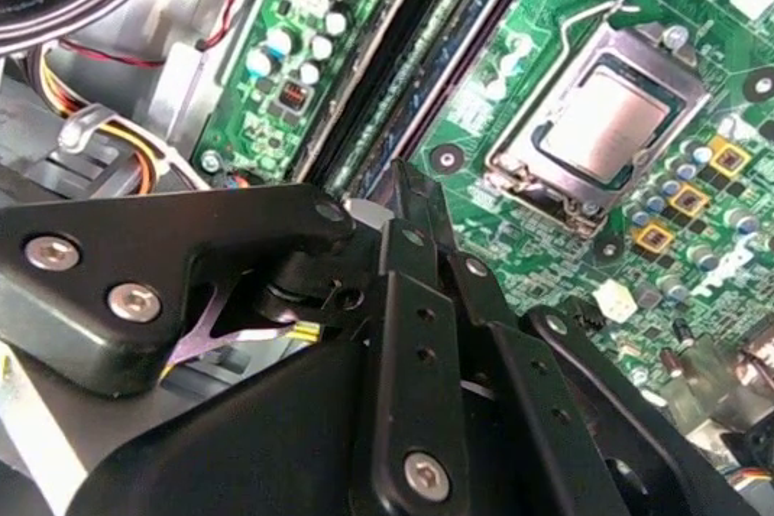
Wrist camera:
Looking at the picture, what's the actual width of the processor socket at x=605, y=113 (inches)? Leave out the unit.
2.6
